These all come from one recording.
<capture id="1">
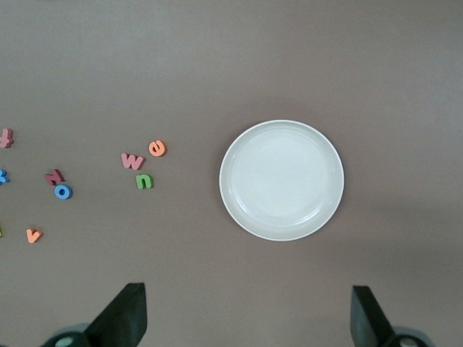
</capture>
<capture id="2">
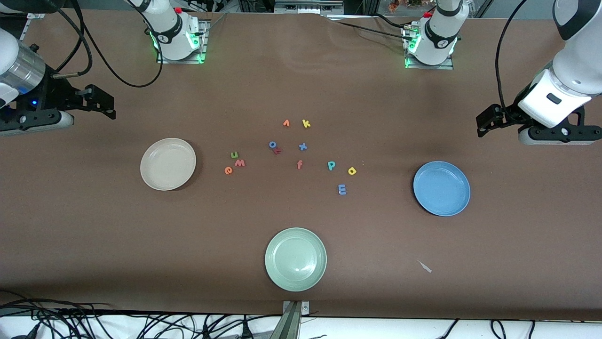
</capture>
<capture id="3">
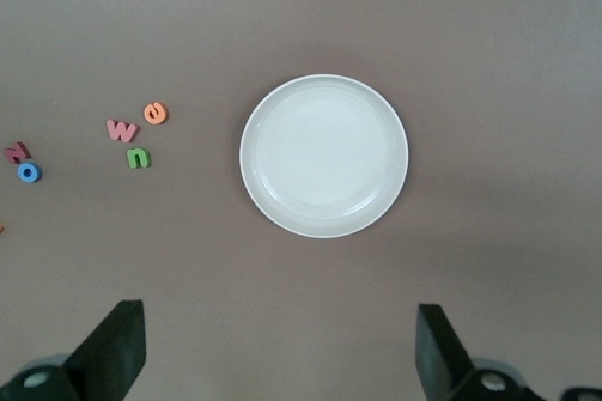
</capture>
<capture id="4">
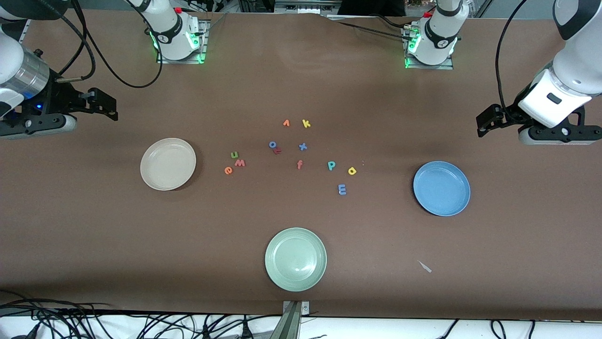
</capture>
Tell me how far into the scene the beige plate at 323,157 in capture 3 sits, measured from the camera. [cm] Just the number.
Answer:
56
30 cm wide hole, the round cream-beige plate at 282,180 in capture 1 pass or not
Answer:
yes
